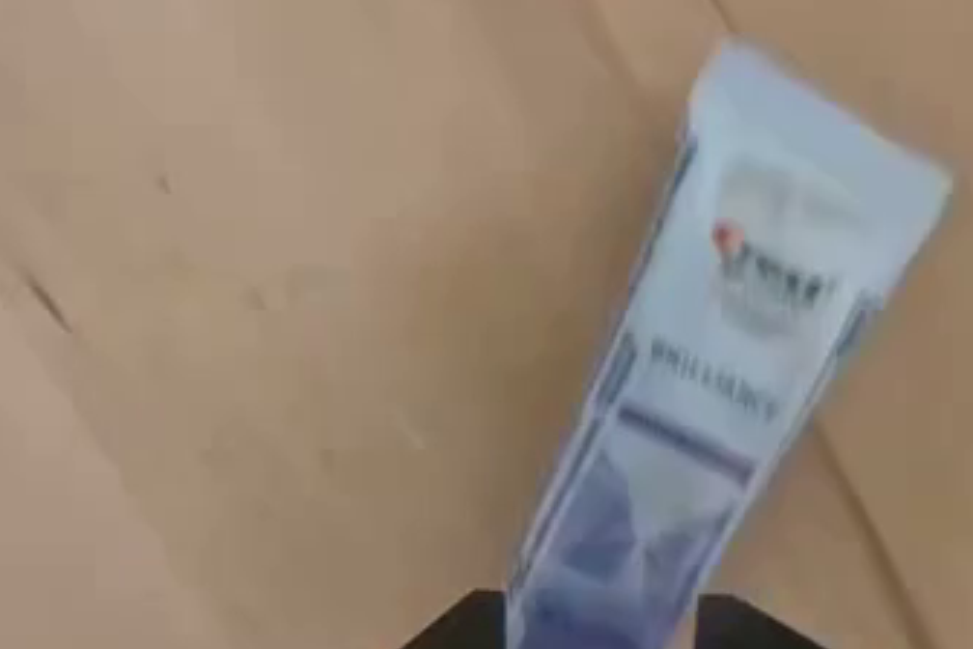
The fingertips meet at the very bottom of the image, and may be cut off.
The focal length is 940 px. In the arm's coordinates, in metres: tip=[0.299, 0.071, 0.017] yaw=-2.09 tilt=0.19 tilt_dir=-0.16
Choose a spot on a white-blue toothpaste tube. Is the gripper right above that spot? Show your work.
White-blue toothpaste tube: at (710, 436)
Where the gripper would land: (617, 605)
Offset right in the image ≈ 0.011 m
Offset up in the image ≈ 0.021 m
Image right, in the arm's axes = (cos(yaw), sin(yaw)) = (cos(-2.09), sin(-2.09)) = (-0.496, -0.868)
Image up, in the arm's axes = (-sin(yaw), cos(yaw)) = (0.868, -0.496)
Move = offset right * image right + offset up * image up = 0.011 * (-0.496, -0.868) + 0.021 * (0.868, -0.496) = (0.013, -0.020) m
New position = tip + move = (0.299, 0.071) + (0.013, -0.020) = (0.312, 0.051) m
Length of the move = sqrt(0.013^2 + (-0.020)^2) = 0.024 m
Lined up (within 0.02 m)? 0.024 >= 0.02, so no
